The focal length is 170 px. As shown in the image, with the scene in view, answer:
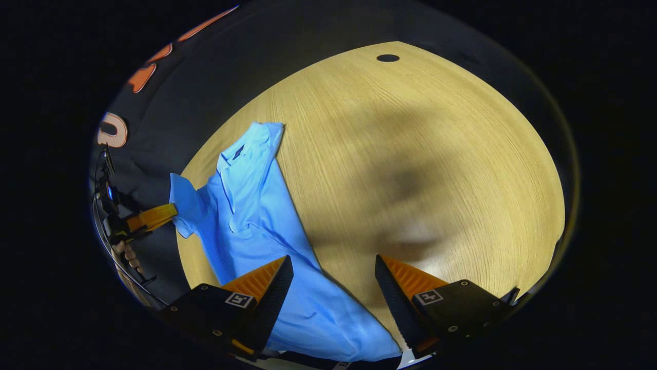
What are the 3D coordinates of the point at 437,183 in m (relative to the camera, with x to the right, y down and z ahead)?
(0.115, -0.007, 0.149)

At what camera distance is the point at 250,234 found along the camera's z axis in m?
0.228

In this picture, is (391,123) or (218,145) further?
(218,145)

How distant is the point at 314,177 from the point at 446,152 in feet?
0.556

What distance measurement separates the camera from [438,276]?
0.120 m

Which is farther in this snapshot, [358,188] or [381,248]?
[358,188]

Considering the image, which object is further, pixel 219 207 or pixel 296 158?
pixel 219 207

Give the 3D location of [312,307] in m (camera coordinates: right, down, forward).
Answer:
(-0.022, 0.171, 0.158)

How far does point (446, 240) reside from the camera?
0.129m

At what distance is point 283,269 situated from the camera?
0.380 feet

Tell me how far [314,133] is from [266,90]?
1.066 feet

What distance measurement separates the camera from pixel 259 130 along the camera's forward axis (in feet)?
0.835

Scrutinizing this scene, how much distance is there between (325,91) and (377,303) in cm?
38.4

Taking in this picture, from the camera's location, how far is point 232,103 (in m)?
0.376

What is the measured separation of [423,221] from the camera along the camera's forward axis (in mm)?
146

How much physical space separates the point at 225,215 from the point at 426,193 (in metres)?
0.334

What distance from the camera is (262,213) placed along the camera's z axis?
0.224 metres

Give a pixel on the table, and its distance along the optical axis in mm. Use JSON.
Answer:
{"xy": [437, 154], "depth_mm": 155}
